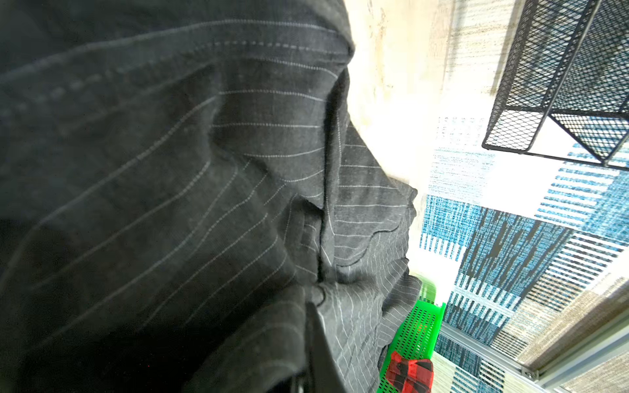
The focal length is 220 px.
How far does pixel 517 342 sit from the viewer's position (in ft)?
2.14

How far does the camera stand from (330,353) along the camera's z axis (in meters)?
0.07

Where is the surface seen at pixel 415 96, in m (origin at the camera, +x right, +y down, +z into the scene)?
(0.143, -0.110, 0.277)

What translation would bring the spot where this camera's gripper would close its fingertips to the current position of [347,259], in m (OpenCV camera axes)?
(0.036, 0.000, 0.079)

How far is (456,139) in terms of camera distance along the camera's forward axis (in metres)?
0.44

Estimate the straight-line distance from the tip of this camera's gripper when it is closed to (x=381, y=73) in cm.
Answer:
19.0

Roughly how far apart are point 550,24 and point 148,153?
468 millimetres

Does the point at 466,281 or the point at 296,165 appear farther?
the point at 466,281

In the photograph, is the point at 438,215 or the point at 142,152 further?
the point at 438,215

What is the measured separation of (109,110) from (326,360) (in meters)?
0.08

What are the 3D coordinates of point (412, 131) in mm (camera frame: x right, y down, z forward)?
(153, -76, 303)

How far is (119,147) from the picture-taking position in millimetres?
52

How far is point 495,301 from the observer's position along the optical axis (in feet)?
2.04

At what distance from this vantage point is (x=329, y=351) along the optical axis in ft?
0.23

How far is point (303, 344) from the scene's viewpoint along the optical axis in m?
0.07

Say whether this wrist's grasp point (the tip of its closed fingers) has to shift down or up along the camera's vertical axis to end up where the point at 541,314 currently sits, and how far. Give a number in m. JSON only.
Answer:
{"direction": "down", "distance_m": 0.243}

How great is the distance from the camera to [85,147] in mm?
49

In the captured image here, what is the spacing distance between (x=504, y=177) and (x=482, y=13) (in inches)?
11.01

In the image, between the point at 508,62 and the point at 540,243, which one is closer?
the point at 508,62

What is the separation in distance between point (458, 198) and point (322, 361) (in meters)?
0.58

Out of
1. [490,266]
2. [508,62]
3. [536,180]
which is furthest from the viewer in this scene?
[490,266]

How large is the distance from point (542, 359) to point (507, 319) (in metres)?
0.14

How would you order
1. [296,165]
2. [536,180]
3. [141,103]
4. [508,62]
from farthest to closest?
1. [536,180]
2. [508,62]
3. [296,165]
4. [141,103]

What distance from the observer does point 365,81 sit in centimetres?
17.4

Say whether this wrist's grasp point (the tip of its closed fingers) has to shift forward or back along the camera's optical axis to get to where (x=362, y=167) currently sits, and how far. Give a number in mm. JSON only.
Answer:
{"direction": "forward", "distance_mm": 44}

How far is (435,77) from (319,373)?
1.274 ft

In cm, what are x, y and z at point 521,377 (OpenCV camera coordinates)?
(68.0, 54.3, 68.2)
